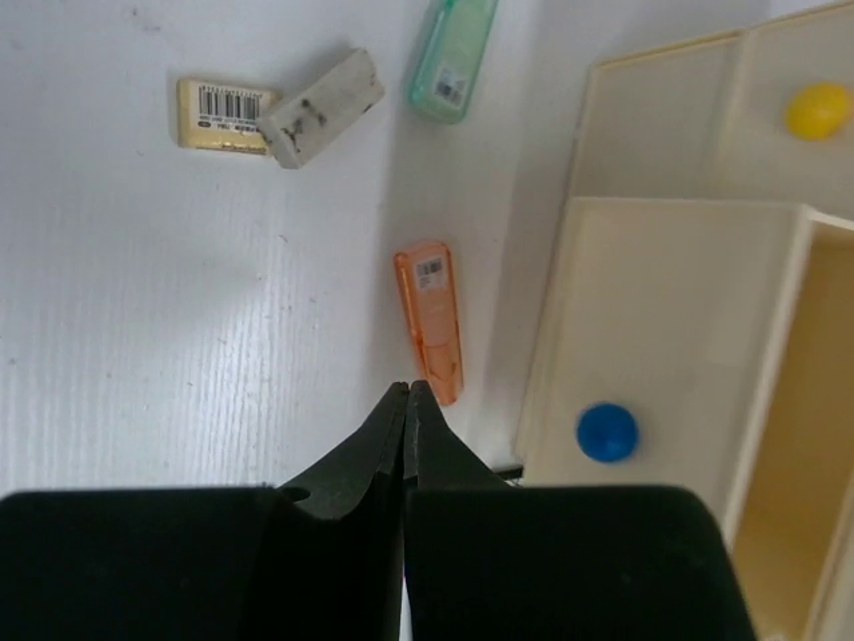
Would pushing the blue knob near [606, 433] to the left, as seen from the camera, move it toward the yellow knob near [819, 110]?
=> no
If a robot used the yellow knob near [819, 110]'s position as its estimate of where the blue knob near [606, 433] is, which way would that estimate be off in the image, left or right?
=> right
